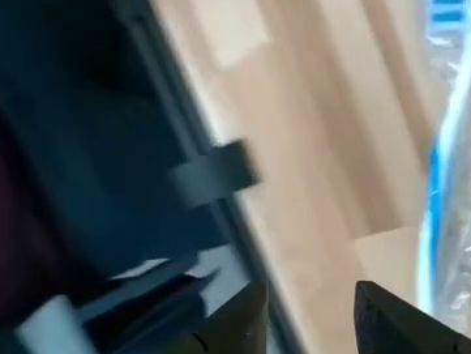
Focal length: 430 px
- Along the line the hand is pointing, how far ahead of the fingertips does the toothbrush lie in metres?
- 0.072m
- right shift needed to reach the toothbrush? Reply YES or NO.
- YES
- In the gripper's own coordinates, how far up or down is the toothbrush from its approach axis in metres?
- up by 0.073m
